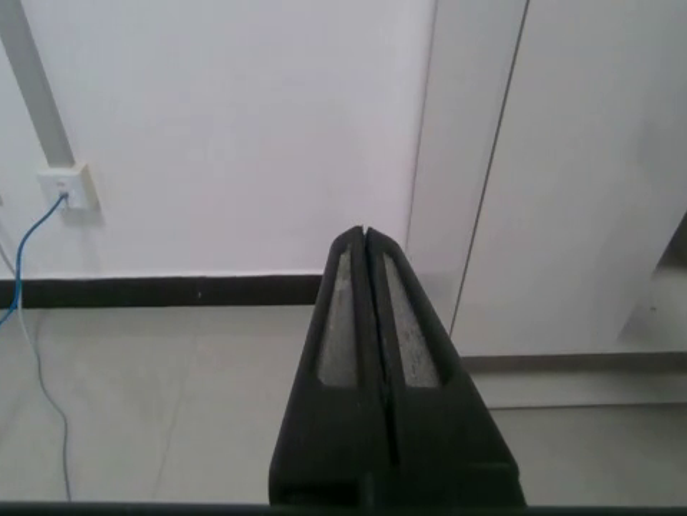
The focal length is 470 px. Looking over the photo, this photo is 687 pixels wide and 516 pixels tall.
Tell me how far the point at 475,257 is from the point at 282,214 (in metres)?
0.310

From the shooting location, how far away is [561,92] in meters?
0.392

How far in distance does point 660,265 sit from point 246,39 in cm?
68.2

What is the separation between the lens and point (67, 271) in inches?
27.64

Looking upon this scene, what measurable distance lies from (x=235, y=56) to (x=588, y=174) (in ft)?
1.373

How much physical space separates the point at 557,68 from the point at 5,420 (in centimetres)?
76.6

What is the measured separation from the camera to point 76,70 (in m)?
0.556

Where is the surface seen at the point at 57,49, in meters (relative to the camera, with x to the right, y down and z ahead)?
(-0.342, -0.249, 0.541)

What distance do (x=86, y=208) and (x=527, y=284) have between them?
1.905ft

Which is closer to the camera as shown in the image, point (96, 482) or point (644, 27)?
point (644, 27)

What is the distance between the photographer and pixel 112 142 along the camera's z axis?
606 mm

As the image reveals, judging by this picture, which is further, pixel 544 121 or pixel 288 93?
pixel 288 93

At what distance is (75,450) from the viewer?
0.581m

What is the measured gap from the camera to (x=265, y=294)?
74.6 cm

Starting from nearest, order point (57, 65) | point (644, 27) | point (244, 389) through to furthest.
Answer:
point (644, 27) < point (57, 65) < point (244, 389)

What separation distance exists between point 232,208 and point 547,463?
21.78 inches

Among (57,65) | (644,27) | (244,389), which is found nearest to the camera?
(644,27)

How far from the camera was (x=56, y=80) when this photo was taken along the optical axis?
55.9 centimetres

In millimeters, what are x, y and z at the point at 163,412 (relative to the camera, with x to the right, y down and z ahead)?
(-248, 212, 626)

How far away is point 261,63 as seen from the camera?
1.887 ft

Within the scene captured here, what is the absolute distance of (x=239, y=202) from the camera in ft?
2.203

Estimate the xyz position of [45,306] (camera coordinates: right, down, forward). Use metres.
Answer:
(-0.477, 0.077, 0.718)
